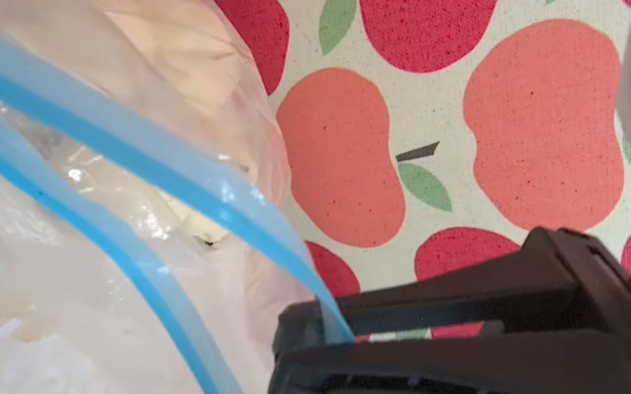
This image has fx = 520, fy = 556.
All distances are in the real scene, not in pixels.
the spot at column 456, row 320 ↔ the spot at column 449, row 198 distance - 39.0 centimetres.
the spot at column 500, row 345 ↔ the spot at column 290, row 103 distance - 44.3 centimetres.
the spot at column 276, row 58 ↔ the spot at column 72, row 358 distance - 32.0 centimetres.
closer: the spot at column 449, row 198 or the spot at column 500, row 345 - The spot at column 500, row 345.
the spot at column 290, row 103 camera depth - 53.6 centimetres.
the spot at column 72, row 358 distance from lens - 31.1 centimetres.
